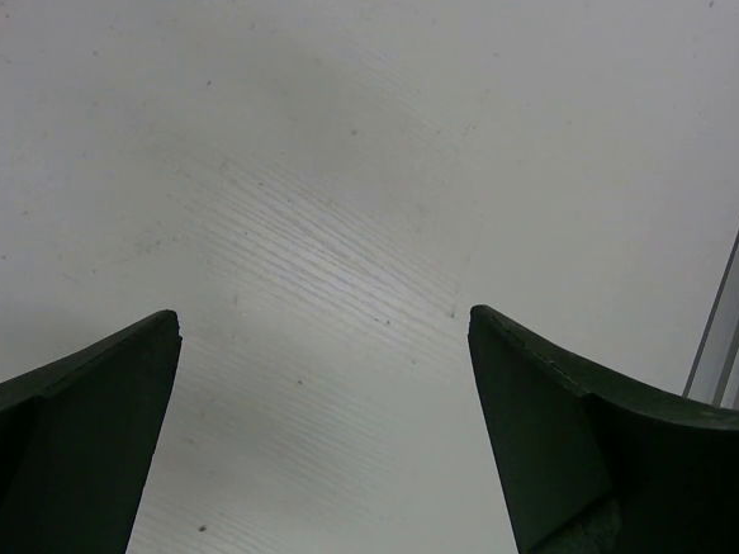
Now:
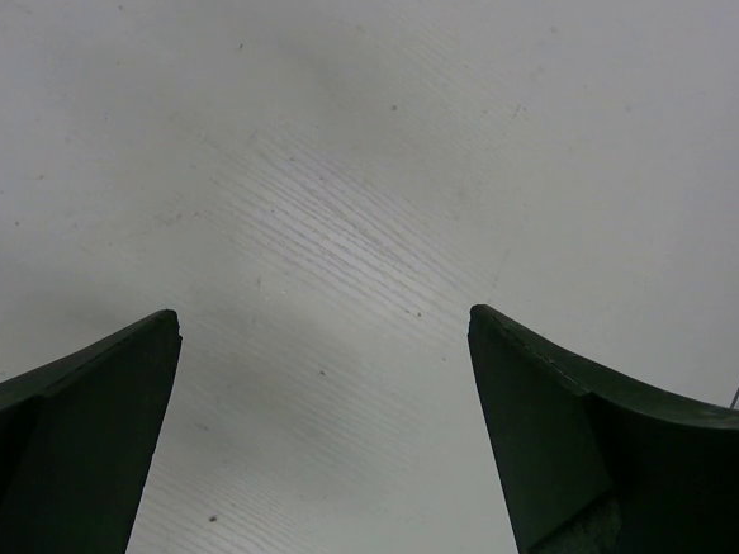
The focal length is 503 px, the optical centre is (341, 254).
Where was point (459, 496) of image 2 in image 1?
[437, 492]
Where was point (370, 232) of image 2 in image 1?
[338, 248]
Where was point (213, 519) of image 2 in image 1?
[203, 528]
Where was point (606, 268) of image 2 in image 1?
[560, 269]
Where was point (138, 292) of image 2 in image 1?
[122, 315]
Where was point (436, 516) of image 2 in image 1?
[416, 513]
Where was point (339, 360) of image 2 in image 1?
[315, 369]
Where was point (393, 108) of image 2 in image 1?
[353, 132]
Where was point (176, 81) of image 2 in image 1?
[150, 118]
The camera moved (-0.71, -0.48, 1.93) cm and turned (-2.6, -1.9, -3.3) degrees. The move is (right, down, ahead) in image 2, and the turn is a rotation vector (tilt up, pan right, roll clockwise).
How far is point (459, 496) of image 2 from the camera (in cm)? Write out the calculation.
Match in image 1: (437, 492)
Lens distortion: small
Corrected for the turn = (437, 492) rotated by (2.6, 1.9, 3.3) degrees = (439, 472)
Parallax in y = 472 - 496 = -24 px
Pixels from centre = 472 - 254 = 218 px
Depth = (focal length * move down - pixels from centre * move ahead) / parallax = (503 * (-0.48) - 218 * 1.93) / (-24) = (-241.44 - 420.74) / (-24) = -662.18 / (-24) = 27.6 cm
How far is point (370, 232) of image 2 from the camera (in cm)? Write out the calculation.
Match in image 1: (338, 248)
Lens distortion: small
Corrected for the turn = (338, 248) rotated by (2.6, 1.9, 3.3) degrees = (356, 225)
Parallax in x = 356 - 370 = -14 px
Pixels from centre = 356 - 341 = 15 px
Depth = (focal length * move right - pixels from centre * move ahead) / parallax = (503 * (-0.71) - 15 * 1.93) / (-14) = (-357.13 - 28.95) / (-14) = -386.08 / (-14) = 27.6 cm
